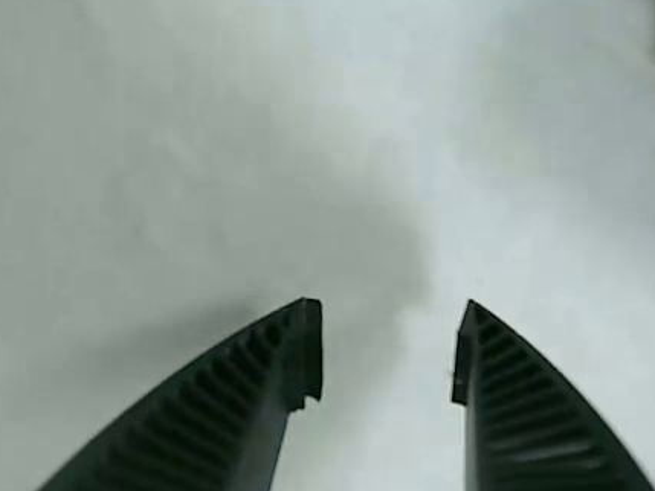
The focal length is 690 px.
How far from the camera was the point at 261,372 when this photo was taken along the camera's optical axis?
110 millimetres

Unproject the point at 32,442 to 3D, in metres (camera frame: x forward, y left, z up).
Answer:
(0.130, 0.054, -0.036)

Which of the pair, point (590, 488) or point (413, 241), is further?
point (413, 241)

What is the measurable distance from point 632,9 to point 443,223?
0.06 m

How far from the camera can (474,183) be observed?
13.6 cm

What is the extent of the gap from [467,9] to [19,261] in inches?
3.80

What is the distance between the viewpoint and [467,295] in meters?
0.14

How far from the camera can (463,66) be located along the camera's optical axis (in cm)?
13.3

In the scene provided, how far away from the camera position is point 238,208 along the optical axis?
131mm

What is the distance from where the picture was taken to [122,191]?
128 mm

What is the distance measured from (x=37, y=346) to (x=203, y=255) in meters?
0.03

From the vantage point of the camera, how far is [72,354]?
0.13 meters

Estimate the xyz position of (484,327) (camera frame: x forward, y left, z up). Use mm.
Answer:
(118, -27, -14)

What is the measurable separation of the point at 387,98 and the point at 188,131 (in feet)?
0.12

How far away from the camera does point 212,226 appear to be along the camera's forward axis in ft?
0.43

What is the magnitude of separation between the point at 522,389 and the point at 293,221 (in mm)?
54

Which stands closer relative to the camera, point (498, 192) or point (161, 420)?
point (161, 420)

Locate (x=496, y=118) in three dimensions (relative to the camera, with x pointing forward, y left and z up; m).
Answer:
(0.135, -0.034, 0.025)

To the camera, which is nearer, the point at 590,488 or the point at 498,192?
the point at 590,488

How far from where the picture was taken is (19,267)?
12.8 centimetres
